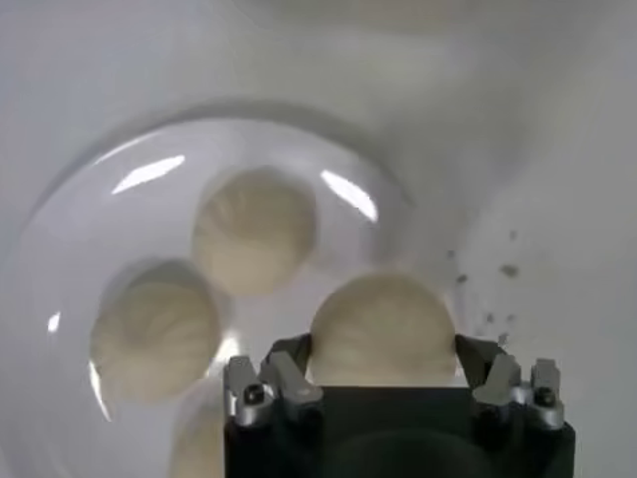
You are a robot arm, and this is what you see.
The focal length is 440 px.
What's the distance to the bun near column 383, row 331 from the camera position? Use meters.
In this image, the depth of the bun near column 383, row 331 is roughly 0.226 m.
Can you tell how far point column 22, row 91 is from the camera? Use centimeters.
Relative to the camera, point column 22, row 91 sits at a depth of 36.1 cm.
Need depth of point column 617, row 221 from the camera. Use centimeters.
Point column 617, row 221 appears at a camera distance of 39.5 cm.
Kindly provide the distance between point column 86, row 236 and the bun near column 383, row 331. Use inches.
From point column 86, row 236 to the bun near column 383, row 331 it is 9.7 in.
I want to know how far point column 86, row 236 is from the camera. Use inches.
Along the camera's viewing axis, point column 86, row 236 is 13.7 in out.
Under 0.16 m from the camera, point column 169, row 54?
no
